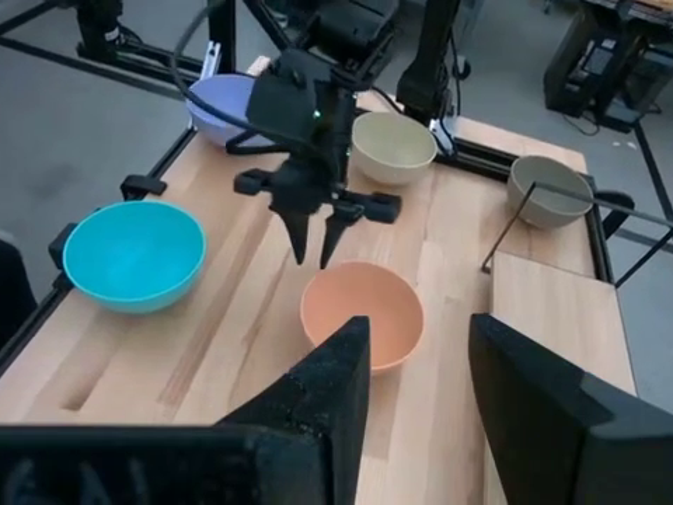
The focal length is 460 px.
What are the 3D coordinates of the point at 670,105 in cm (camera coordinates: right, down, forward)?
(247.6, -108.8, 313.8)

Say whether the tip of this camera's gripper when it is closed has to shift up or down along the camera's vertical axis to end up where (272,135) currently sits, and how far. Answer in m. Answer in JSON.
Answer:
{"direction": "up", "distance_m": 0.118}

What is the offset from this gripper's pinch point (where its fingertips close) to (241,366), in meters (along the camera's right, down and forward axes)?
(-0.129, 0.115, 0.435)

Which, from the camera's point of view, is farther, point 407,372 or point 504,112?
point 504,112

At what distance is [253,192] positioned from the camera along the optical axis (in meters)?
0.493

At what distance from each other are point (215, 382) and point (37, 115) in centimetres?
196.9

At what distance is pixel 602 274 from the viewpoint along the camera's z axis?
0.712 meters

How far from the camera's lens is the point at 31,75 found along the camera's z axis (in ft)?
7.052

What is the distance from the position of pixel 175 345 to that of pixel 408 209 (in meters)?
0.416

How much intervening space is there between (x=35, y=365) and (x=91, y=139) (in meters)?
1.691

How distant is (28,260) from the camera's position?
153.4cm

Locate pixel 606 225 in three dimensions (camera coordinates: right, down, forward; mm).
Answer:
(520, -53, 829)

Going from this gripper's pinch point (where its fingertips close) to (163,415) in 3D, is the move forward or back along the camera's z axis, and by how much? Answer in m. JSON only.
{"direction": "forward", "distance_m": 0.387}

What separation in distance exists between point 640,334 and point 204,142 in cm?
181.8

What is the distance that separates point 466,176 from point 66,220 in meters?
1.442

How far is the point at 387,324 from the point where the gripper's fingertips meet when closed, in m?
0.481

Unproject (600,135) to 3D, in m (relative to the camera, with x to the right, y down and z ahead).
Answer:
(1.659, -0.736, 2.704)

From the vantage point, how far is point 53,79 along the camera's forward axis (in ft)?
7.088

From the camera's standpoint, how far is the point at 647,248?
206.7 cm

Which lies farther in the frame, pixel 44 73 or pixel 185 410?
pixel 44 73

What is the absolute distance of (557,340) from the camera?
576mm

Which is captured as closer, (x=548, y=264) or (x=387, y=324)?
(x=387, y=324)

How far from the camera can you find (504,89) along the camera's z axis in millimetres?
2888

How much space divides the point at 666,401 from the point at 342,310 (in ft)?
5.285

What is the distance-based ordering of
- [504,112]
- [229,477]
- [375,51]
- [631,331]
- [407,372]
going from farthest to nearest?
[504,112], [631,331], [407,372], [375,51], [229,477]

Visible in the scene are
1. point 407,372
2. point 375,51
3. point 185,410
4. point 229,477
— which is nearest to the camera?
point 229,477

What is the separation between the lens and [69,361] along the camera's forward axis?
20.47 inches
